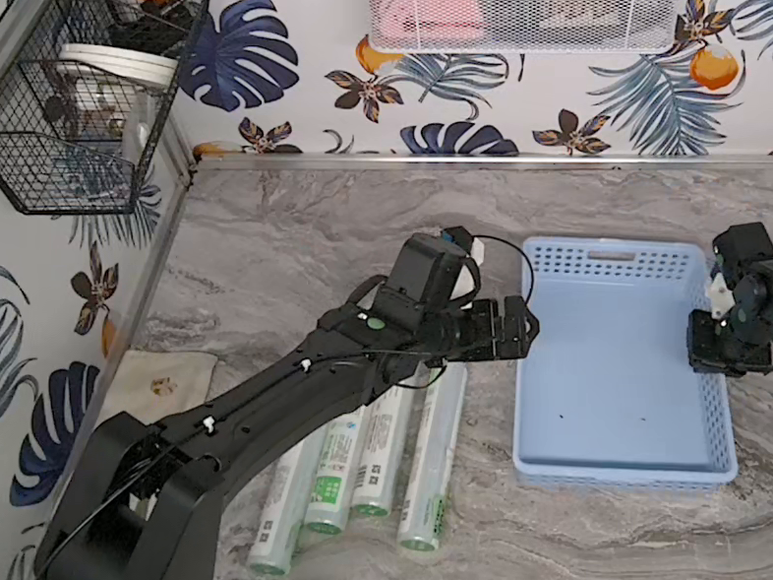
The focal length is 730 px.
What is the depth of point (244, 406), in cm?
51.5
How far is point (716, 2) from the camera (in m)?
1.040
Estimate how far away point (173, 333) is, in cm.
103.3
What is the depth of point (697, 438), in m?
0.936
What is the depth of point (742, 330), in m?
0.826
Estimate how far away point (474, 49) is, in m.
1.123
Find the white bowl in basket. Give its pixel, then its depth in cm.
(141, 64), 81.4 cm
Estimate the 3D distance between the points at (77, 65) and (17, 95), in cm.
6.9
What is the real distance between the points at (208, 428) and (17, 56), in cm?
54.7
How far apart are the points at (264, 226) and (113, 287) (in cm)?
22.9
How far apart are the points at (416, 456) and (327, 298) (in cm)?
29.9
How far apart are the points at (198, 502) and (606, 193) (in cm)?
87.8
